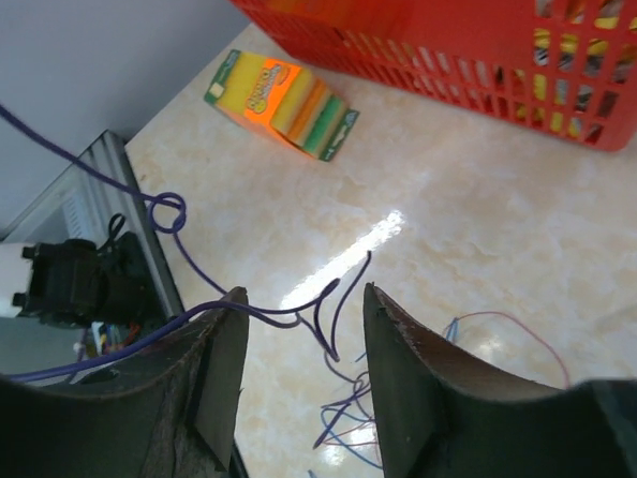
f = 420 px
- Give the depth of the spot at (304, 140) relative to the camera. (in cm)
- 46.0 cm.
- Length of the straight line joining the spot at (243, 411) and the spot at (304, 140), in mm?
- 294 mm.
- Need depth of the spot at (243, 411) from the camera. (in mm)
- 435 mm.
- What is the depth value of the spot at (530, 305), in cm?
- 34.3 cm.
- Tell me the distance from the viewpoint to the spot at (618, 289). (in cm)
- 31.9 cm.
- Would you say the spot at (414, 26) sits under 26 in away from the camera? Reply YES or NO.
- YES.
